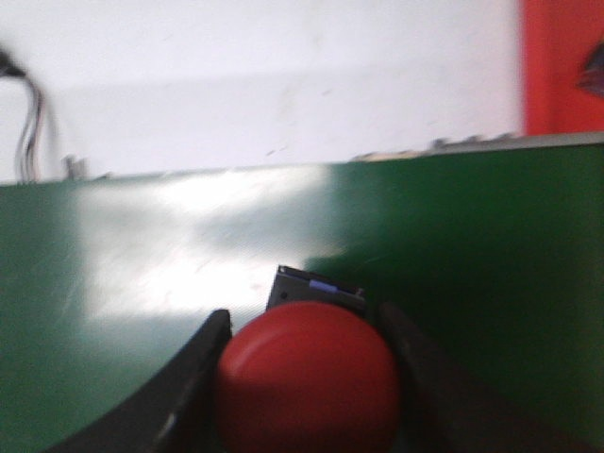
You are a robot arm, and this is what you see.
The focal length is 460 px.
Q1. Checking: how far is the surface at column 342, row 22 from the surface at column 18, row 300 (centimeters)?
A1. approximately 23.4 centimeters

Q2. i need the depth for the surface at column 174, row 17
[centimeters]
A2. approximately 30.3 centimeters

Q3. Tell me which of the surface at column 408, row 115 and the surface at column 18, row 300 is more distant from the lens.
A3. the surface at column 408, row 115

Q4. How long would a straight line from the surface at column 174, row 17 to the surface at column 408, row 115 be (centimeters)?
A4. approximately 16.3 centimeters

